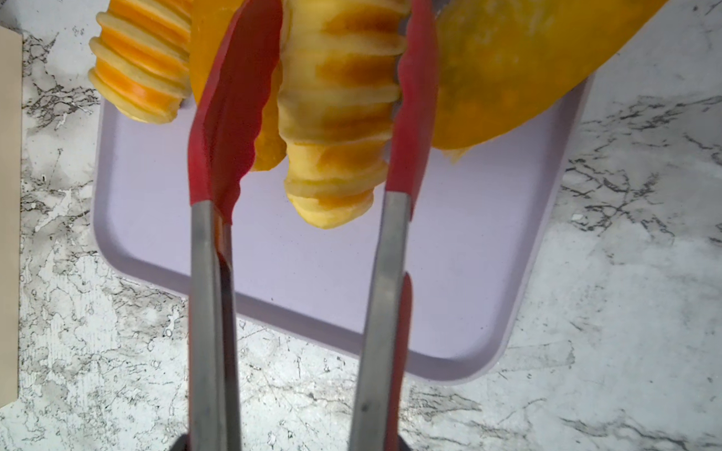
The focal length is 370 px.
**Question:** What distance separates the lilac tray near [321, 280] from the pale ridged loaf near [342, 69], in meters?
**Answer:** Around 0.118 m.

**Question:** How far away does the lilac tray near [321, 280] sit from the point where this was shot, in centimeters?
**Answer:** Around 22.6 cm.

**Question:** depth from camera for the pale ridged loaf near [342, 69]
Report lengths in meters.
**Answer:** Around 0.151 m.

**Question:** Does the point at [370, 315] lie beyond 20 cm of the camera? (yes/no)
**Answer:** No.

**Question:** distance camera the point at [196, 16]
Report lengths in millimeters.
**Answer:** Around 168 mm.

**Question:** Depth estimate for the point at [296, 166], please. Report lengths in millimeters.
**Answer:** Around 164 mm.

